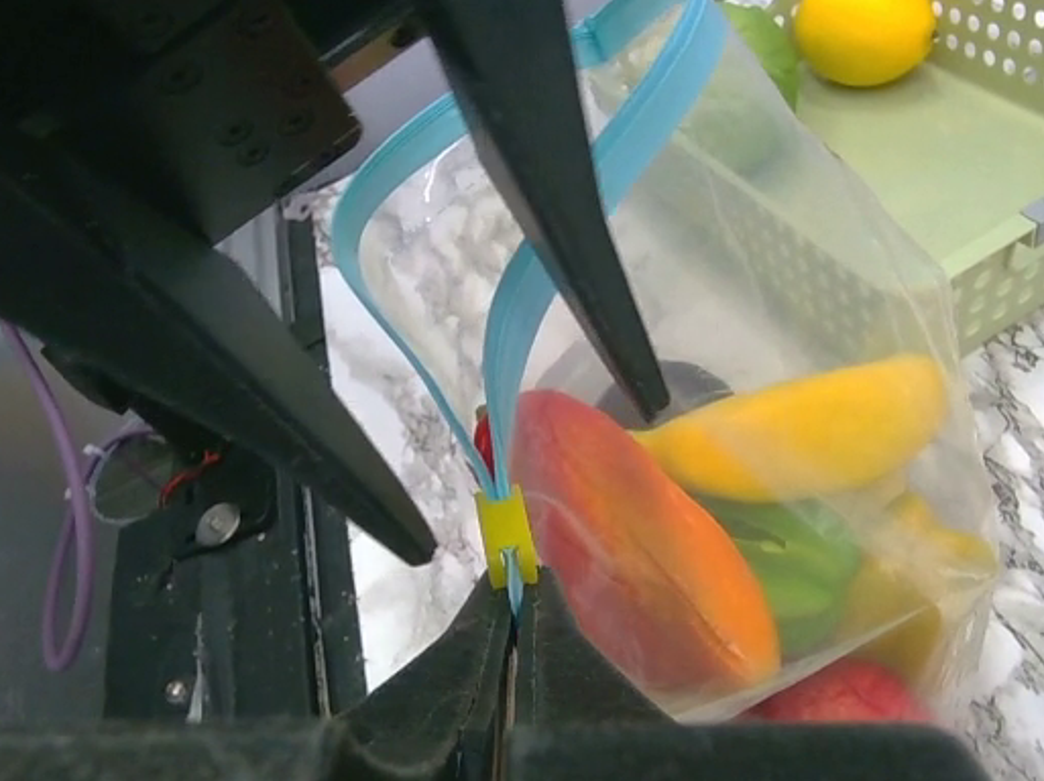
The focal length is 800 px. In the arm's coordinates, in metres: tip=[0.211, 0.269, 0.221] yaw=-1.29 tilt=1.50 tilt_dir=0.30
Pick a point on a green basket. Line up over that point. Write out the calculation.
Green basket: pixel (1036, 151)
Going straight down, the gripper lands at: (524, 585)
Gap right in the picture: about 0.232 m
Gap up in the picture: about 0.332 m
Picture right, in the arm's axes = (cos(yaw), sin(yaw)) = (cos(-1.29), sin(-1.29)) = (0.277, -0.961)
Picture up, in the arm's axes = (-sin(yaw), cos(yaw)) = (0.961, 0.277)
Move = gap right * picture right + gap up * picture up = 0.232 * (0.277, -0.961) + 0.332 * (0.961, 0.277) = (0.383, -0.131) m
New position = tip + move = (0.211, 0.269) + (0.383, -0.131) = (0.594, 0.138) m
Length of the move = sqrt(0.383^2 + (-0.131)^2) = 0.405 m
Lined up before moving (within 0.02 m)? 0.405 >= 0.02, so no
